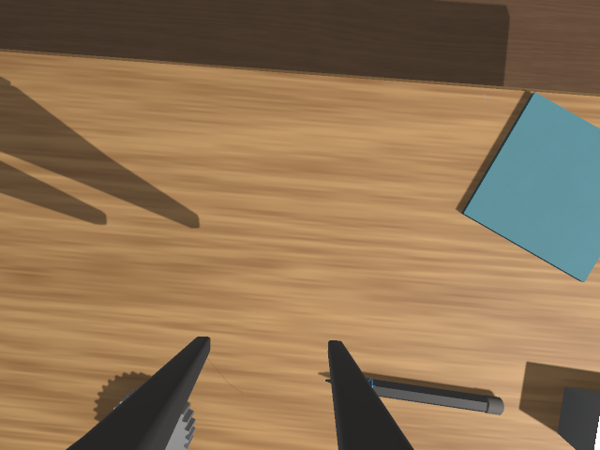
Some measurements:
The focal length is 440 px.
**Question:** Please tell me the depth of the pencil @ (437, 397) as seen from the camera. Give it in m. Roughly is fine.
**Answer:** Approx. 0.21 meters

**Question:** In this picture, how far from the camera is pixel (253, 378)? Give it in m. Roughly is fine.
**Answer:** Approx. 0.22 meters

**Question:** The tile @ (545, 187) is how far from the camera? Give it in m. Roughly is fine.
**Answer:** Approx. 0.21 meters

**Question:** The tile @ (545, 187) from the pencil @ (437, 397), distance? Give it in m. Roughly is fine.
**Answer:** Approx. 0.11 meters

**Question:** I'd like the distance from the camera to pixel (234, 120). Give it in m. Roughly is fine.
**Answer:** Approx. 0.21 meters

